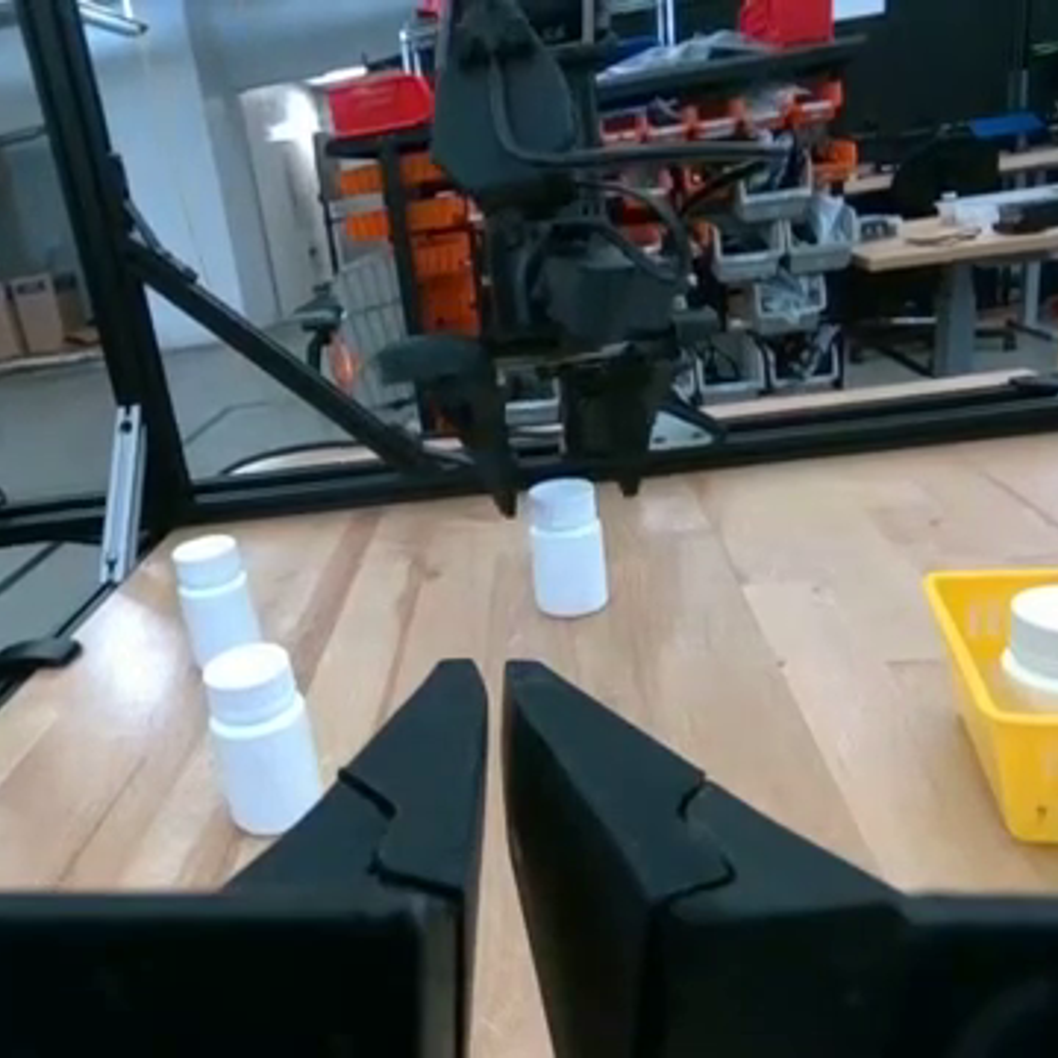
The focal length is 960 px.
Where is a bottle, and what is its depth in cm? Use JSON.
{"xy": [265, 768], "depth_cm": 38.2}
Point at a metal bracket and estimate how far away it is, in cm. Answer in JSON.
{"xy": [130, 430], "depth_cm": 76.4}
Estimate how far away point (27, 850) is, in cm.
41.1
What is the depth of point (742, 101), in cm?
219.7
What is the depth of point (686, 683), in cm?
45.1
